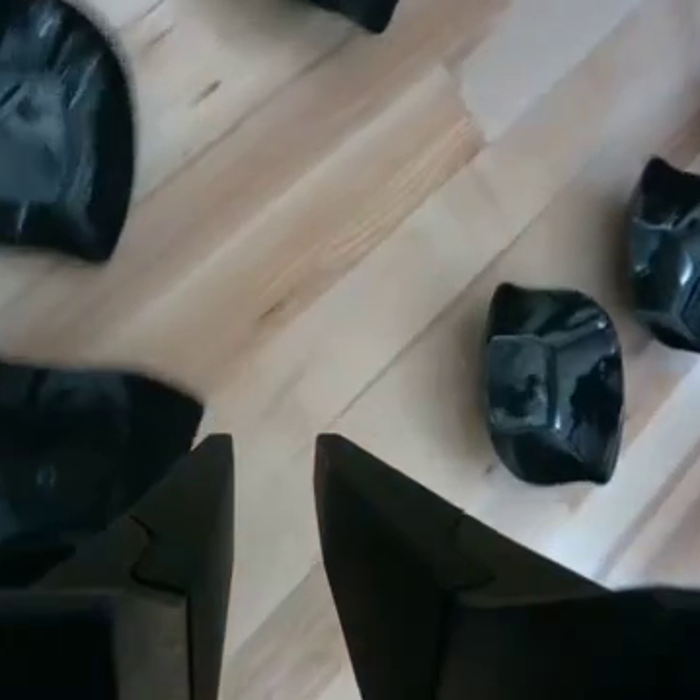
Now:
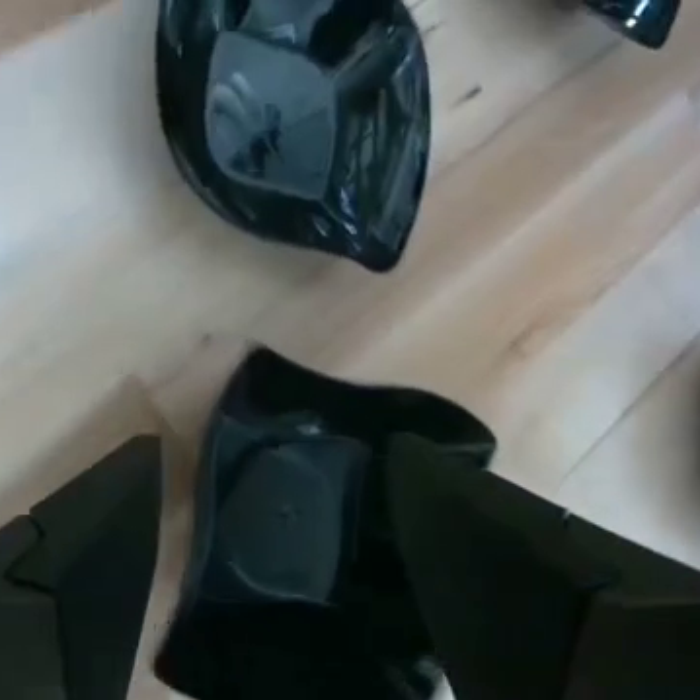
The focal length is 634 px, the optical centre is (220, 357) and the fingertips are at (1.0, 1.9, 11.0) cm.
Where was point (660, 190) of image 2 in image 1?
[418, 159]
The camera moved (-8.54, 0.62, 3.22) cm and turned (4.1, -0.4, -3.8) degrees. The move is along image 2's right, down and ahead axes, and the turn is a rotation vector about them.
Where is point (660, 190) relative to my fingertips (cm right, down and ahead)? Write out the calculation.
Same point in image 1: (418, 159)
Lens distortion: small
Without the rotation = (418, 159) rotated by (-4.1, 0.4, 3.8) degrees = (430, 221)
Shift in x = 430 - 660 = -230 px
Pixels from centre = 430 - 220 = 210 px
Depth = (focal length * move right - pixels from centre * move ahead) / shift = (634 * (-8.54) - 210 * 3.22) / (-230) = (-5414.36 - 676.2) / (-230) = -6090.56 / (-230) = 26.5 cm
Right of the camera: about 18.6 cm
Down from the camera: about -7.1 cm
Offset = (right, down, depth) - fingertips = (18.6, -7.1, 26.5) - (1.0, 1.9, 11.0) = (17.6, -9.0, 15.5) cm
Would the fingertips close on that exact spot? no
